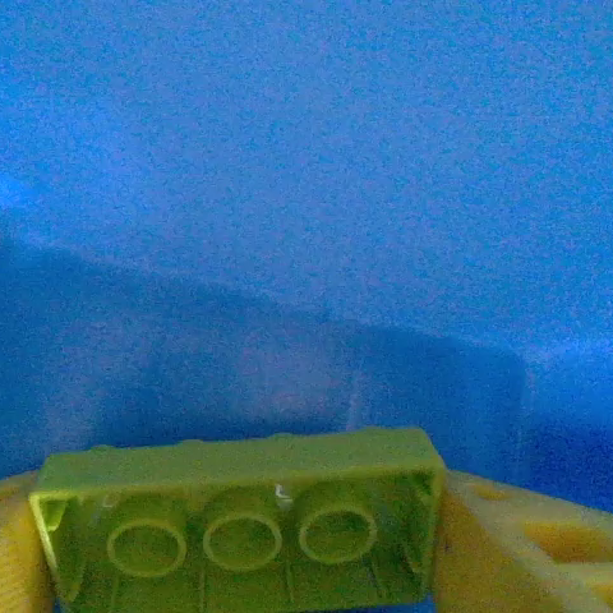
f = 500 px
How far left/right must the TCP travel to sit in line with the green brick located at (282,522)? Answer in centimetres.
Answer: 0.7 centimetres right
Please report the distance between the lens and the green brick located at (282,522).
(a) 18.3 centimetres
(b) 37.6 centimetres
(c) 4.3 centimetres
(d) 8.9 centimetres
Answer: d
